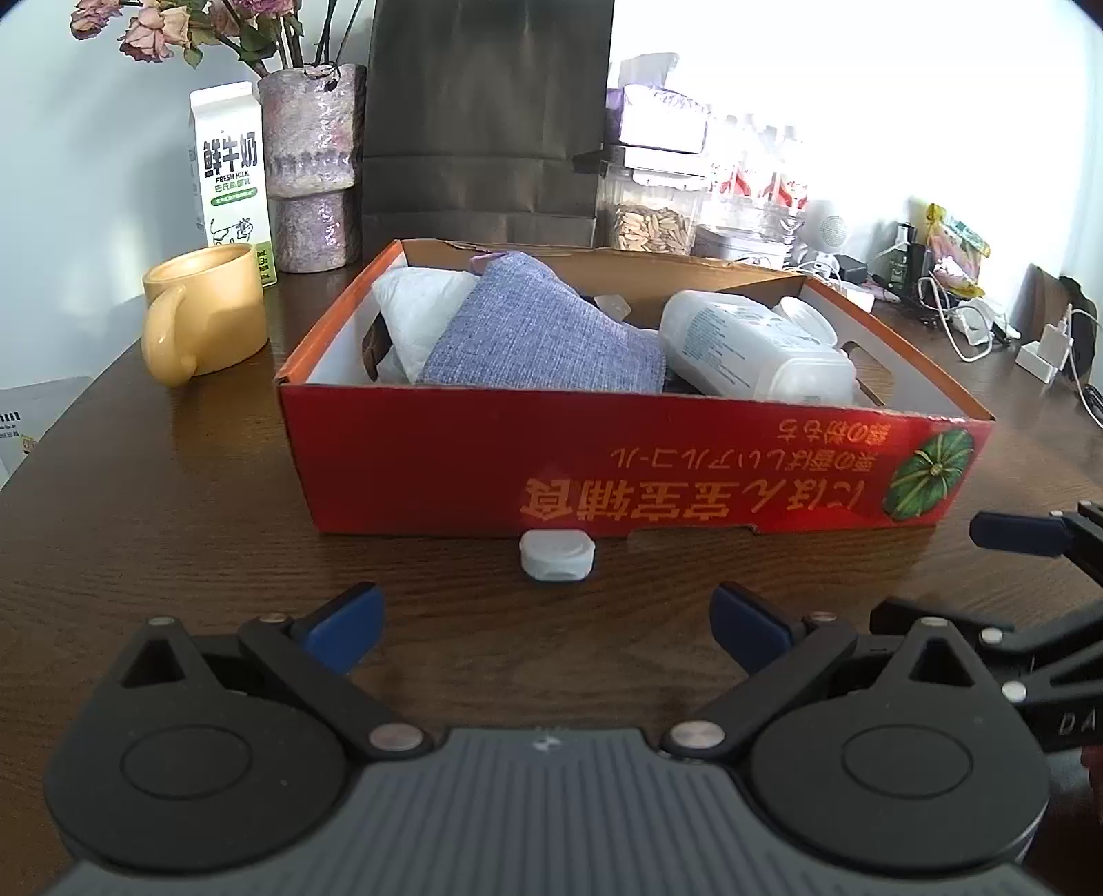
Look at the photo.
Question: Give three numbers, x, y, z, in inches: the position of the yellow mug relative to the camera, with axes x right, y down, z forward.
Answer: (-9.2, -4.3, 11.0)

